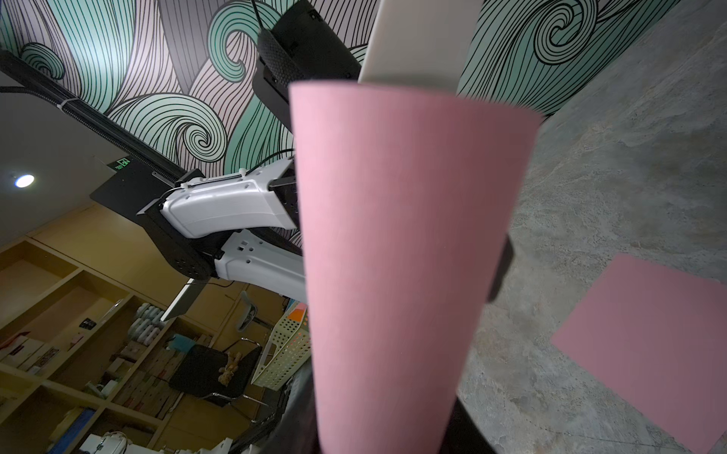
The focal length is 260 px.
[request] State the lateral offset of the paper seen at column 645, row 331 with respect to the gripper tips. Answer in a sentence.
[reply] That's 24.4 cm right.
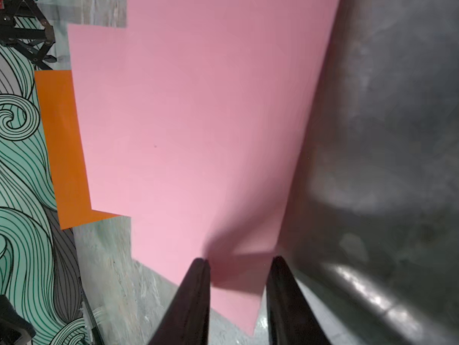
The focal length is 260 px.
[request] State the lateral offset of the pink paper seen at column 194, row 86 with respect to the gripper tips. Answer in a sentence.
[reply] That's 1.5 cm left.
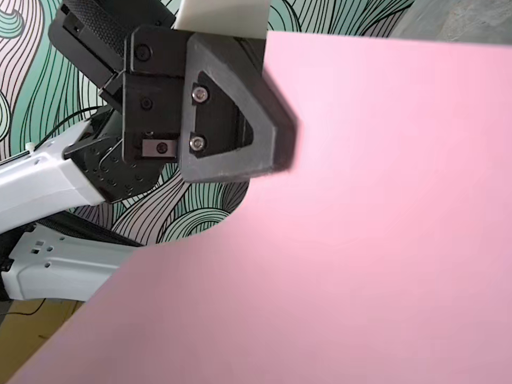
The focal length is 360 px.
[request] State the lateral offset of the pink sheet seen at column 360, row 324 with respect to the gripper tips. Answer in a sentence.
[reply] That's 2.8 cm right.
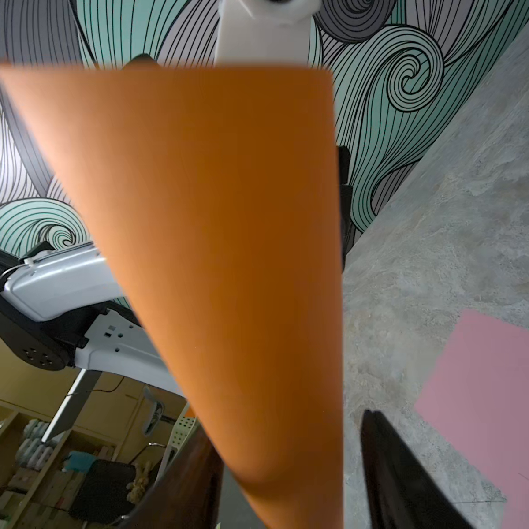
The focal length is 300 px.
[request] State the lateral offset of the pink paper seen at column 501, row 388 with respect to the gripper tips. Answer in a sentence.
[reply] That's 18.6 cm right.
